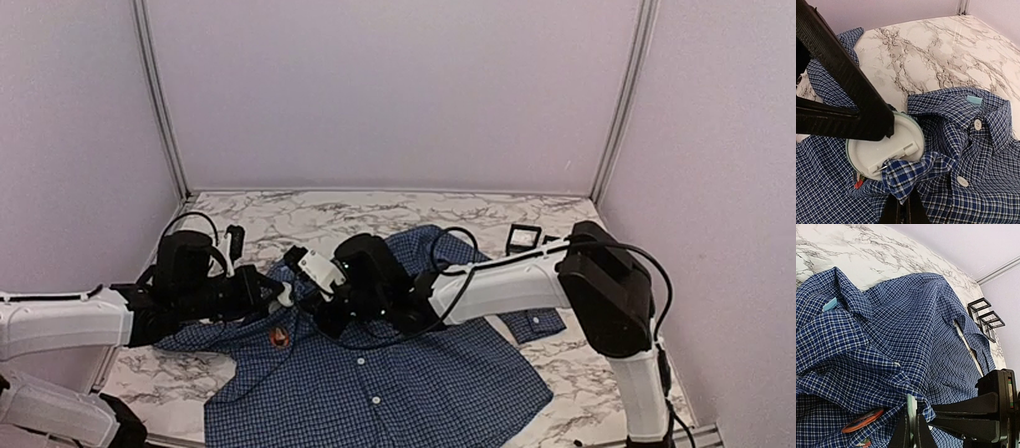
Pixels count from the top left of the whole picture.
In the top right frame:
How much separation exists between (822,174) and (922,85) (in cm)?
20.2

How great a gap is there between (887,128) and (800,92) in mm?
263

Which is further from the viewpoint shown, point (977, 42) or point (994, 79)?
point (977, 42)

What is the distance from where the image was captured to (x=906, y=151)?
3.19 inches

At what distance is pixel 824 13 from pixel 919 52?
0.918ft

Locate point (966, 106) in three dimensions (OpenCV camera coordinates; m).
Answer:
(0.064, -0.006, 0.167)

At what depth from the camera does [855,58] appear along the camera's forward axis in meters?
0.286

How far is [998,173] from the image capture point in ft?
0.526

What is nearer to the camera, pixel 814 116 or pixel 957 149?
pixel 814 116

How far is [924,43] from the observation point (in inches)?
13.58

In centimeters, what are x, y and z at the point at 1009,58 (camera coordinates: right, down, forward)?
(25.9, -13.2, 33.6)

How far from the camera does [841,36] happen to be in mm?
343

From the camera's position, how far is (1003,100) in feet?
0.726

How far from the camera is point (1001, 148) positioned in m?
0.176

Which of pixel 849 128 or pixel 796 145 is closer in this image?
pixel 849 128

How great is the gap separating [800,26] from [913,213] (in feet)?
0.296

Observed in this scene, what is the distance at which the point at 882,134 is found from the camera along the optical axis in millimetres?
74
